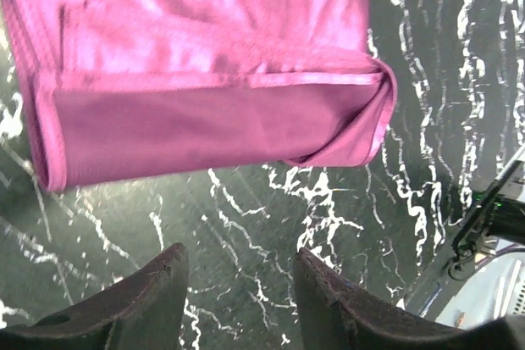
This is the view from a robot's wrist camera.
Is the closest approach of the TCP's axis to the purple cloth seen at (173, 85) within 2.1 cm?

No.

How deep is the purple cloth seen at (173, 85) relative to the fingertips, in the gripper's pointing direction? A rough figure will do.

Roughly 11 cm.

